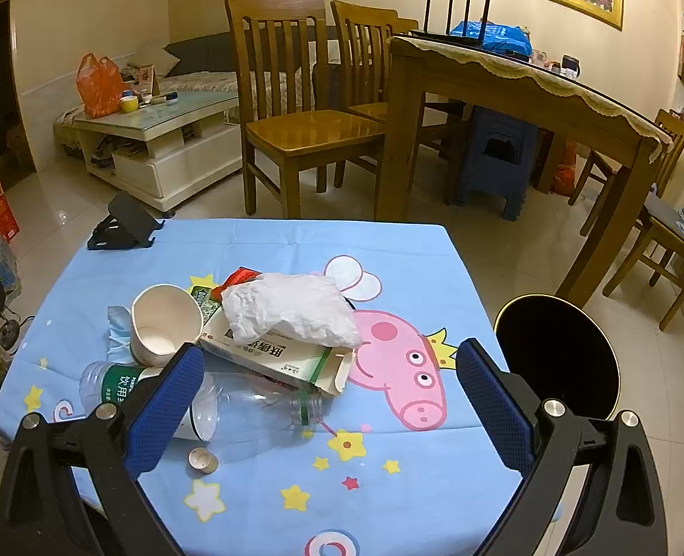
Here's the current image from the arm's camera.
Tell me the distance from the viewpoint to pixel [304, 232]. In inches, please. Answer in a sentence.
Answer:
Pixel [304, 232] sits about 18.0 inches away.
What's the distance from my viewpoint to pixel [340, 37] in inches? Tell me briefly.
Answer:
About 39.9 inches.
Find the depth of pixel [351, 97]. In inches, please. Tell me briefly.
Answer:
About 47.0 inches from the camera.
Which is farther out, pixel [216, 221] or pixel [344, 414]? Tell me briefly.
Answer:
Pixel [216, 221], I'd say.
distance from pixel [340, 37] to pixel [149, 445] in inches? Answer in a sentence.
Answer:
It comes to 55.2 inches.
